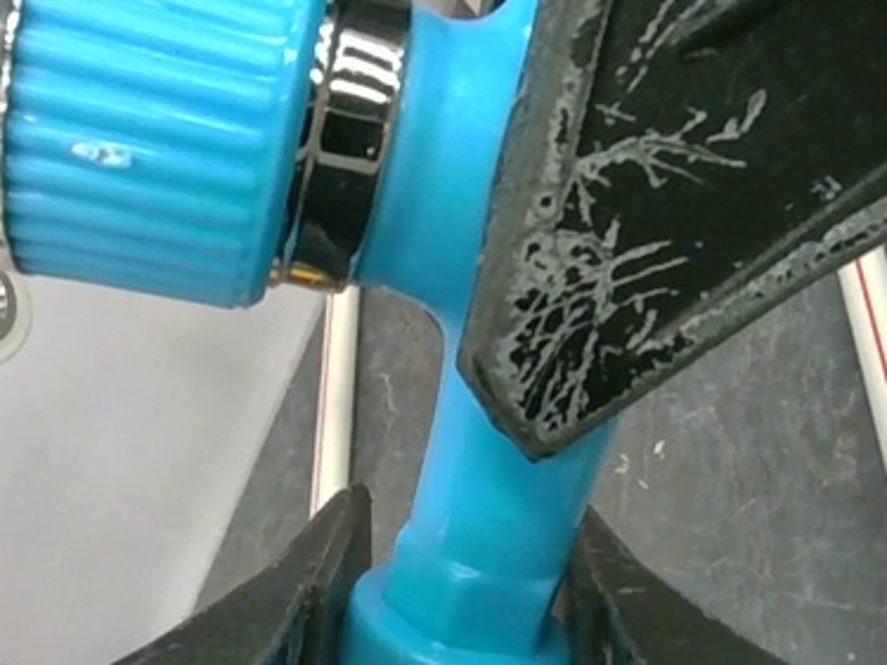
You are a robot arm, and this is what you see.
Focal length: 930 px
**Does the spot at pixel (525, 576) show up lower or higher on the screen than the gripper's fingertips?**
Lower

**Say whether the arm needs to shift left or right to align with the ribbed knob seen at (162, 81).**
Left

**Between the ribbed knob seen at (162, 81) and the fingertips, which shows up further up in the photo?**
The ribbed knob seen at (162, 81)

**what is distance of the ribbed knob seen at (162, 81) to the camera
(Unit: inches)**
2.8 inches

